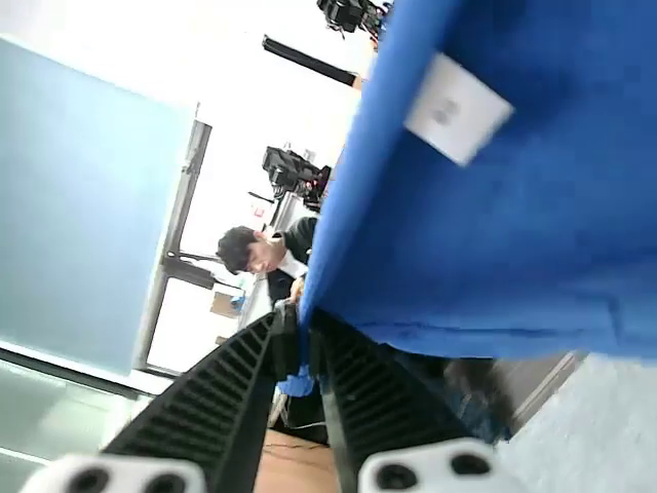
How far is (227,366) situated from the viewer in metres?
0.103

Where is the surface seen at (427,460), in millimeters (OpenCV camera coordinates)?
(17, 34, 73)

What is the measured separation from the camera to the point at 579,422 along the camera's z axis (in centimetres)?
52.7

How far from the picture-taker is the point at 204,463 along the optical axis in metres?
0.079

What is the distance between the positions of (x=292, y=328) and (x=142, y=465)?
2.07 inches

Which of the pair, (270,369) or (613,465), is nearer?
(270,369)

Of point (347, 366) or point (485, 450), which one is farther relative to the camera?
point (347, 366)

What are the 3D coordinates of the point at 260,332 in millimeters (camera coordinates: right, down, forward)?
(-14, 23, 117)

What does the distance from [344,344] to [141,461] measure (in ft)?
0.169

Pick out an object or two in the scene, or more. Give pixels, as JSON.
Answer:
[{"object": "white label", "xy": [455, 106]}]

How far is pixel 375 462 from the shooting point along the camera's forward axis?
73 mm

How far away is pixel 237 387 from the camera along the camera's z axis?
0.097 m

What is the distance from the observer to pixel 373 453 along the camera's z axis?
80mm

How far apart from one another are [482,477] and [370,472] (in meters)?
0.017

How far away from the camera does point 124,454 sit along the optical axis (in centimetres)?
7.9

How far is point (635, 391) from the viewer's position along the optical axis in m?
0.454

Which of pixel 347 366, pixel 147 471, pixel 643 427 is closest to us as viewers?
pixel 147 471
